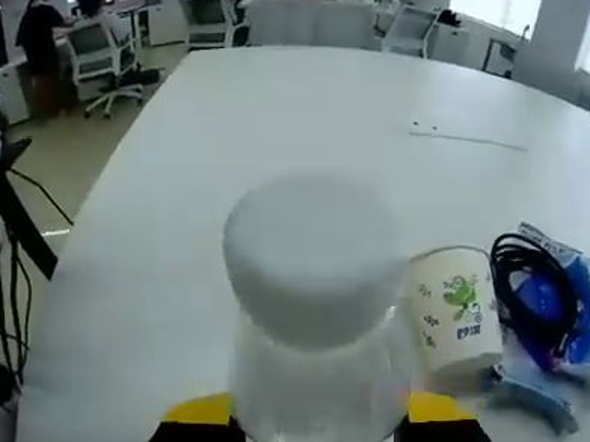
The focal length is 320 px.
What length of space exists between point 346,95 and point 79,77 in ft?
8.856

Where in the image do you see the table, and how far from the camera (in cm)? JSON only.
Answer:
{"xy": [281, 122], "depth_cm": 46.8}

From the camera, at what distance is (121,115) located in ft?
7.844

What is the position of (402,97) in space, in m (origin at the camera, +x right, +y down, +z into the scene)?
(0.212, -0.258, 0.592)

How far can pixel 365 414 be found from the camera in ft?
0.229

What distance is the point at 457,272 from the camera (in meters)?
0.190

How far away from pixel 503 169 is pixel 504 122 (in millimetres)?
257

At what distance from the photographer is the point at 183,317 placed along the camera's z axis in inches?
8.97

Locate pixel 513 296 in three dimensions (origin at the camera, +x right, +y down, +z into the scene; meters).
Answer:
(0.184, 0.060, 0.217)

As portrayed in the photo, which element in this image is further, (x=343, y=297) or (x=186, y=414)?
(x=186, y=414)

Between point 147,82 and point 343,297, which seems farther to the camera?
point 147,82

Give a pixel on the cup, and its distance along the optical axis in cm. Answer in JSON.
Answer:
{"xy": [457, 316], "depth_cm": 17.3}

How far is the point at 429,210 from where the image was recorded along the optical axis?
328mm

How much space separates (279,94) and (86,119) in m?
2.785

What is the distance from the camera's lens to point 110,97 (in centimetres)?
244.1

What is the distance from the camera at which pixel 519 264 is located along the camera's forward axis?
0.256m

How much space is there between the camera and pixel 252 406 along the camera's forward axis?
0.073 metres

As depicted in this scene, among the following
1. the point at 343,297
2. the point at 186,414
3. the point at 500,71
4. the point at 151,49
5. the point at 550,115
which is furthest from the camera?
the point at 151,49

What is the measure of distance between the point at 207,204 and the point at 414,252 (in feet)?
0.696
